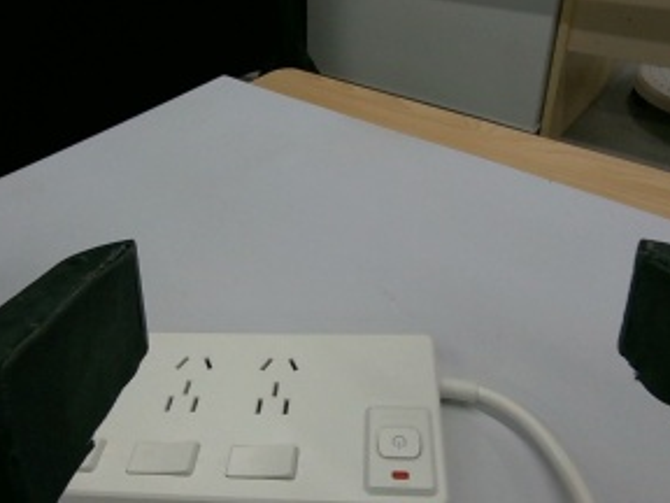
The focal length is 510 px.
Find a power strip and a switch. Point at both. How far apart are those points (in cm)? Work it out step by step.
Power strip: at (252, 418), depth ≈ 22.9 cm
Switch: at (257, 462), depth ≈ 21.2 cm
Difference across the image ≈ 1.3 cm
Depth difference = 22.9 - 21.2 = 1.7 cm
Total distance = √(difference across the image² + depth difference²) = √(1.3² + 1.7²) = 2.1 cm
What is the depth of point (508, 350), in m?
0.276
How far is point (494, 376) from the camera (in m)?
0.264
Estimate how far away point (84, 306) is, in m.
0.073
